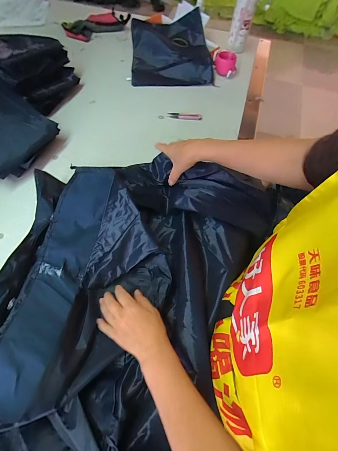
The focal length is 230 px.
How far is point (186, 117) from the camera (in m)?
0.708
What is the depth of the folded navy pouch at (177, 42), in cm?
85.3
